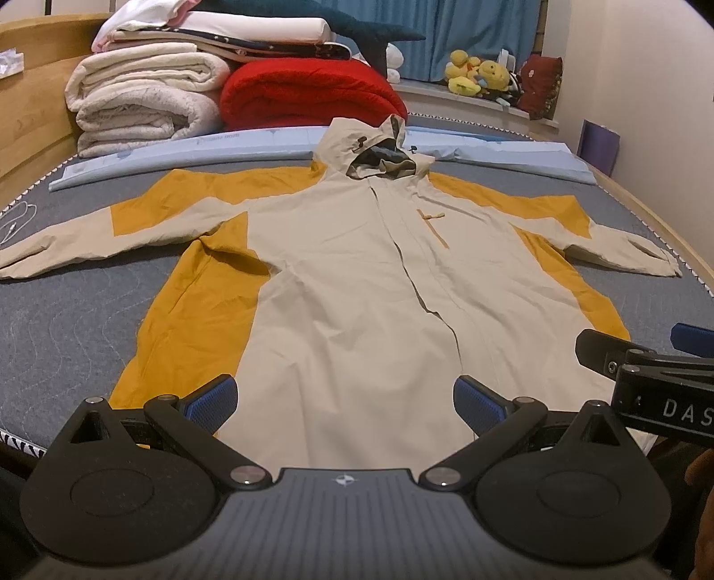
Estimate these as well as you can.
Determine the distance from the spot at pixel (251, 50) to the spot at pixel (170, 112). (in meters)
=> 0.316 m
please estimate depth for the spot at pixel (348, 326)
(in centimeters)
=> 29.6 cm
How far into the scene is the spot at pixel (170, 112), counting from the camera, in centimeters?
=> 76.8 cm
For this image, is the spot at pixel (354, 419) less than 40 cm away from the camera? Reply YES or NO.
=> YES
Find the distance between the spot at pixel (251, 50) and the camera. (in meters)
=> 0.784 m
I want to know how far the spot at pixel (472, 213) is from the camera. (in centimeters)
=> 56.5 cm
